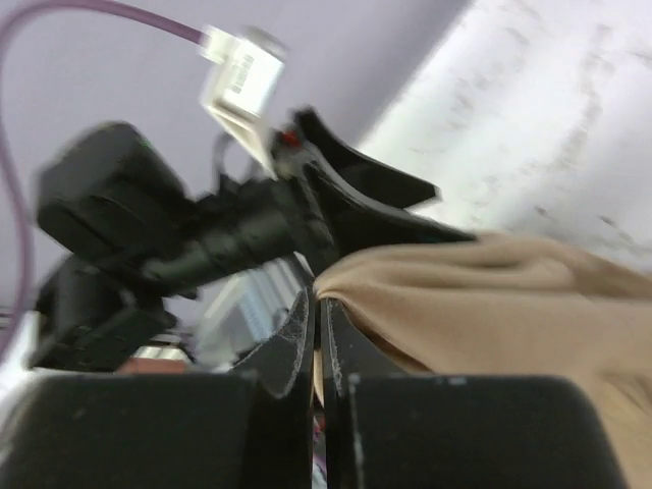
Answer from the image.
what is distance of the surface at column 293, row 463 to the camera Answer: 6.2 cm
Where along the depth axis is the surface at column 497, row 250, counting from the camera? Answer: 23.1 cm
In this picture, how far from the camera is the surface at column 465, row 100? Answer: 52.9 cm
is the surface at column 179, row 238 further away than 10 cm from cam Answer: Yes
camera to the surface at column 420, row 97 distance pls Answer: 58.2 cm
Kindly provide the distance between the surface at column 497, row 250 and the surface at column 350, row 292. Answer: 12.5 cm
